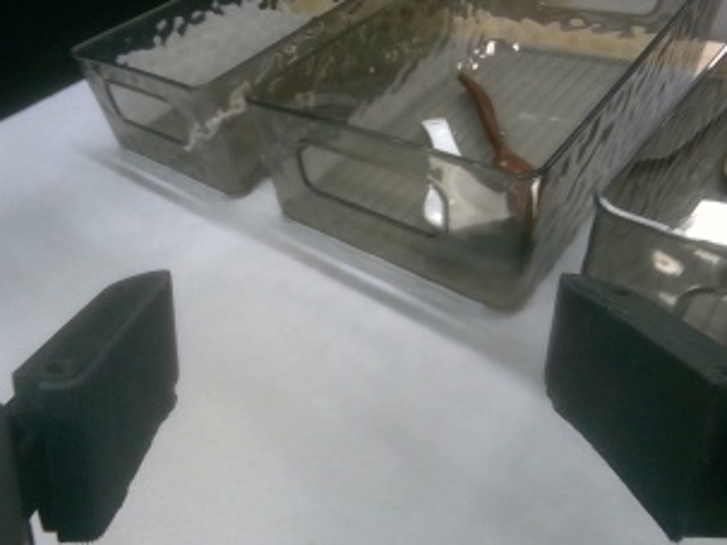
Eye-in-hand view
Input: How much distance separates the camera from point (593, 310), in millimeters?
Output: 87 mm
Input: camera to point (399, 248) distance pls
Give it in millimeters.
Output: 255 mm
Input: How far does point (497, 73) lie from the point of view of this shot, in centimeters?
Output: 39.6 cm
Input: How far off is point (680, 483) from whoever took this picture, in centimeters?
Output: 7.3 cm
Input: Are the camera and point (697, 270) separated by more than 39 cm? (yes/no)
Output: no
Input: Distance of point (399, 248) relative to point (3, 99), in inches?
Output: 19.1 in
